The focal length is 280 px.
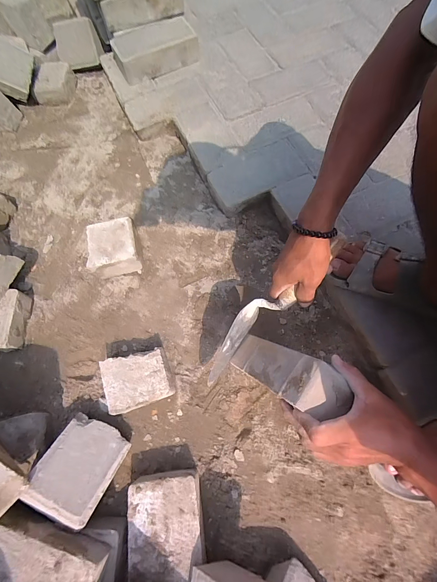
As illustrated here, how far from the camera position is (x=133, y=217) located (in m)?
0.681

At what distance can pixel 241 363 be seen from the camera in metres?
0.466

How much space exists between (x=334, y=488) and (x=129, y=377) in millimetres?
395

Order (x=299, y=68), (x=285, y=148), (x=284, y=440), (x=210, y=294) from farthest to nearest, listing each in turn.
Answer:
(x=299, y=68), (x=285, y=148), (x=210, y=294), (x=284, y=440)

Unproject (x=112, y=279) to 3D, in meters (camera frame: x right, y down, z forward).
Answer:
(-0.226, -0.024, 0.605)

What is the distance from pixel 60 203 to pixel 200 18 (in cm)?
67.5

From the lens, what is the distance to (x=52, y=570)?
0.352 metres

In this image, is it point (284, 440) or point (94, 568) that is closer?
point (94, 568)

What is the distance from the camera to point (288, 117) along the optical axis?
0.675 metres

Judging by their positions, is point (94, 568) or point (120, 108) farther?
point (120, 108)

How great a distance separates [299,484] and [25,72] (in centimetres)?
111.2

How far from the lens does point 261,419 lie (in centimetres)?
51.7

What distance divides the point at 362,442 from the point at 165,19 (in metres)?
0.986

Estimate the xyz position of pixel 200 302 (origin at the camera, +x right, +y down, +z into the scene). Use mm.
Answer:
(-37, 24, 588)

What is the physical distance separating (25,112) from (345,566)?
1.233m

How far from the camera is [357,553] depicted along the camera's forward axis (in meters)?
0.448

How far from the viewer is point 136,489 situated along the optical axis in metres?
0.436

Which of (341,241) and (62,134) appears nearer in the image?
(341,241)

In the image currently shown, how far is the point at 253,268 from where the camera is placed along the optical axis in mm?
611

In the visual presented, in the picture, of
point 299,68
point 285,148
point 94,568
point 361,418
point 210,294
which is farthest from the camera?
point 299,68

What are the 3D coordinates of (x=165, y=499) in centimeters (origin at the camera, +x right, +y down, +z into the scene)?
(-8.0, 31.8, 43.2)

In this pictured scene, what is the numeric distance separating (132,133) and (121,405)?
2.206 feet

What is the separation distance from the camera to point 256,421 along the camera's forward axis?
0.517 meters
